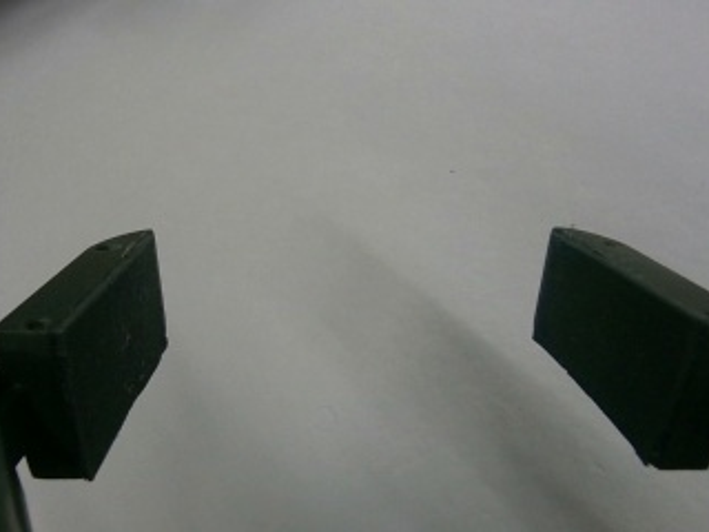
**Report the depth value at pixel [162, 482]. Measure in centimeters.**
13.7

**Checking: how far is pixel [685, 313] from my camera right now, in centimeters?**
6.8

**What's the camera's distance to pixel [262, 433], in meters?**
0.139

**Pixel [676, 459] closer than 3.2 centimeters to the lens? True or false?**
false

